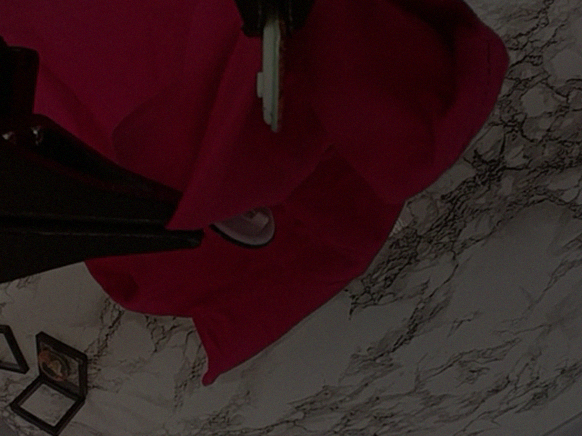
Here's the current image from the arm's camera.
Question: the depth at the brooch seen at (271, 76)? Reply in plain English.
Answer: It's roughly 0.090 m from the lens.

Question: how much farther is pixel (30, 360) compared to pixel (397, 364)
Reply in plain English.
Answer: I'd say 0.074 m.

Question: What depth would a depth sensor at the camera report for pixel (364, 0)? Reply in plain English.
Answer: Depth: 0.098 m.

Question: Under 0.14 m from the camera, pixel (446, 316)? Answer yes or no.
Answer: No

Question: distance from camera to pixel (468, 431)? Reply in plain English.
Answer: Approximately 0.353 m.

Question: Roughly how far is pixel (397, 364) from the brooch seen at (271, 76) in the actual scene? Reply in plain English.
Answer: I'd say 0.312 m.

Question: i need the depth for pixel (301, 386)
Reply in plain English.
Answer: It's about 0.355 m away.

